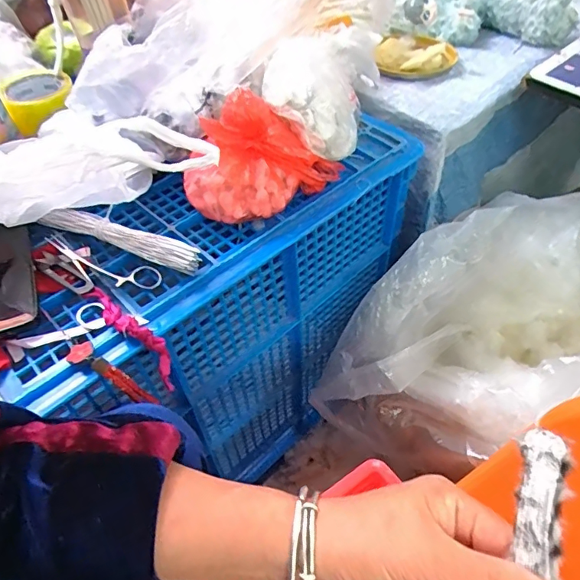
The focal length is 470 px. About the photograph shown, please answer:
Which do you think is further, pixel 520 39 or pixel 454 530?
pixel 520 39

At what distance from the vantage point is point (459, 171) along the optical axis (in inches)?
27.64

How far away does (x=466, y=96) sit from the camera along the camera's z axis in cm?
66.8

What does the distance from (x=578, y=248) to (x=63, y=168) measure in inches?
26.74

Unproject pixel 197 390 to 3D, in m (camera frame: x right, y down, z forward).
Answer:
(-0.108, 0.118, 0.550)

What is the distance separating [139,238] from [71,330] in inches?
4.54

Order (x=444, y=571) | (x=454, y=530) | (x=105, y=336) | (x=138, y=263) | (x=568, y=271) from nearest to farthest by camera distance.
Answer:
(x=444, y=571)
(x=454, y=530)
(x=105, y=336)
(x=138, y=263)
(x=568, y=271)

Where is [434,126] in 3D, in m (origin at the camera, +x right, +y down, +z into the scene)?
(0.193, -0.219, 0.628)

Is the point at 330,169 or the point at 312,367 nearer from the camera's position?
the point at 330,169

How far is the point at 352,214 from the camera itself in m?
0.589

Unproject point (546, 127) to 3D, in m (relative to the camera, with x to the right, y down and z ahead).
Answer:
(0.458, -0.290, 0.835)

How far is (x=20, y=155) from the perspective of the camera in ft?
1.399

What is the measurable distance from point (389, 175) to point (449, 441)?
340 millimetres

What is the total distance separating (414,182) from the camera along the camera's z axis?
2.247ft

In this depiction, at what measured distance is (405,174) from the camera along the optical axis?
1.984 feet

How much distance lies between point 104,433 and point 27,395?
129mm

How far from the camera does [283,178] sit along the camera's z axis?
0.511 meters

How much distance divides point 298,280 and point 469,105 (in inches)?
13.77

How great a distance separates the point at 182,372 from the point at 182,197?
0.211 meters

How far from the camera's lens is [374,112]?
2.233ft

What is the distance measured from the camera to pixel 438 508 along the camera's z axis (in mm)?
250

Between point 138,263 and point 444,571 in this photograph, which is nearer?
point 444,571

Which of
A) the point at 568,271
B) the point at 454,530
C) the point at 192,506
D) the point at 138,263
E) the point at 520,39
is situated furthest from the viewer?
the point at 520,39
